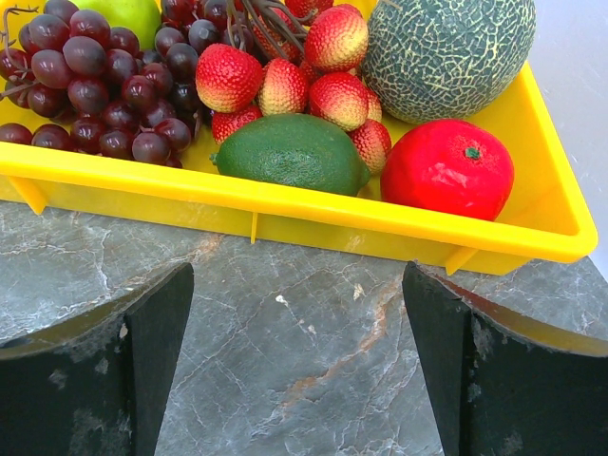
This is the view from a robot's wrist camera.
**Imagine someone sliding the yellow tray seen at (545,222) over to the green fruit seen at (302,151). Right or left, in the image? Answer in JSON.**
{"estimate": "left"}

**Do the jaws appear to the right of the red fruit seen at (229,73)? Answer in JSON.**
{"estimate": true}

**Image question: is the melon seen at (442,57) up or down from the green fruit seen at (302,151)? Answer in JSON.**
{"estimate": "up"}

**To narrow the gripper's gap from the melon seen at (442,57), is a move to the left or to the right needed? Answer in JSON.**
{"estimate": "right"}

